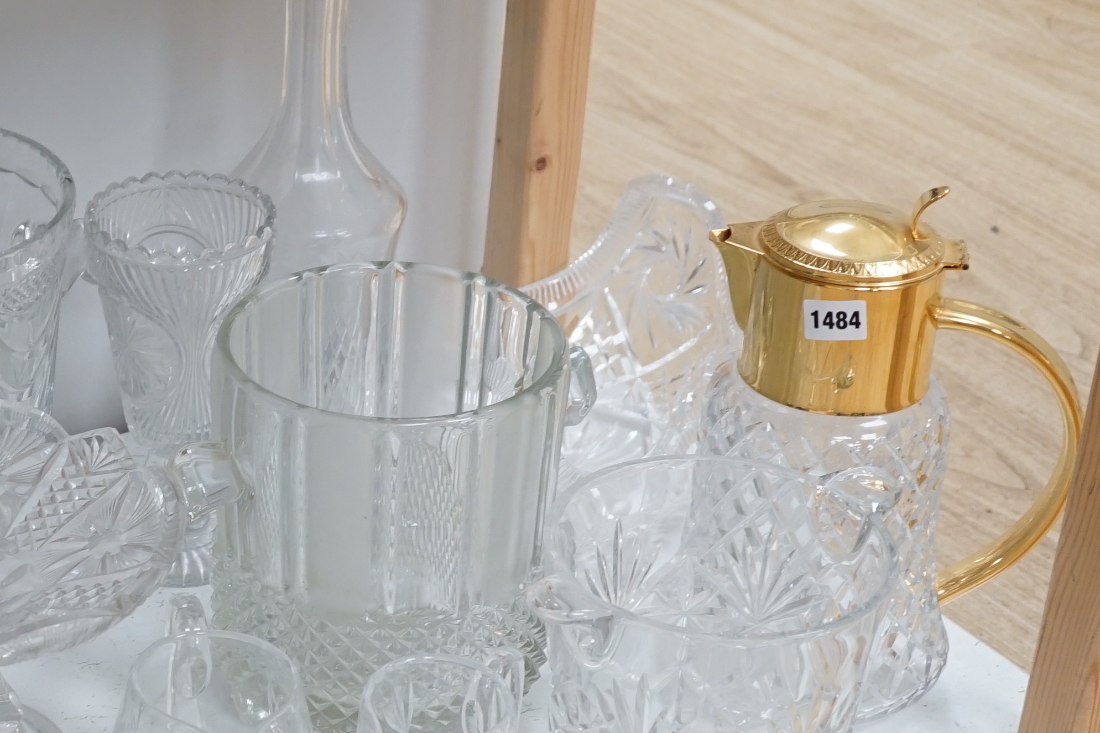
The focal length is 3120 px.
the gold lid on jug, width Looks like 0.10 m.
